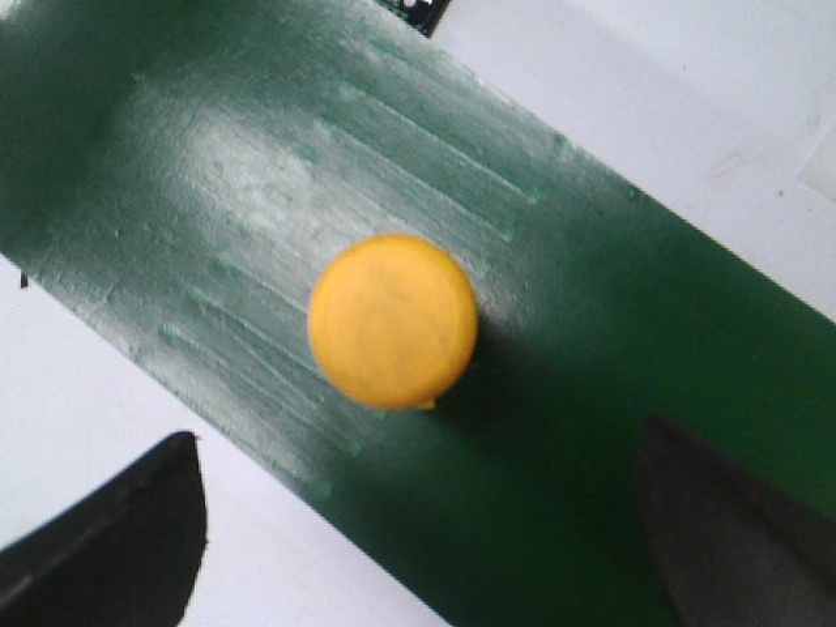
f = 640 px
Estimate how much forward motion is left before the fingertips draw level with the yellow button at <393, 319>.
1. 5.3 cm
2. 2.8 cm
2
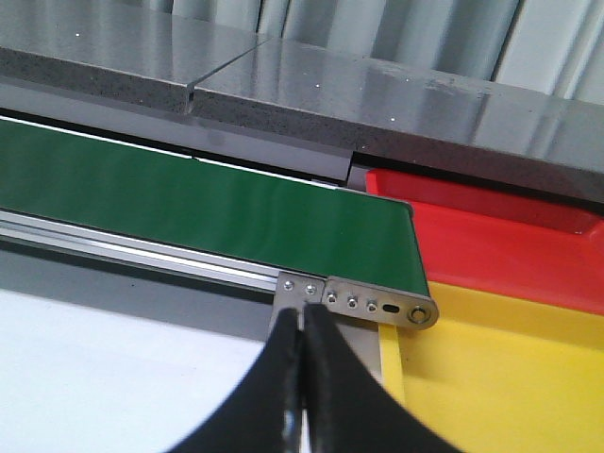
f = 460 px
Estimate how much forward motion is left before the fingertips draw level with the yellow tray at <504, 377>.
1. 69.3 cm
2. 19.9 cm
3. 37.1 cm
2
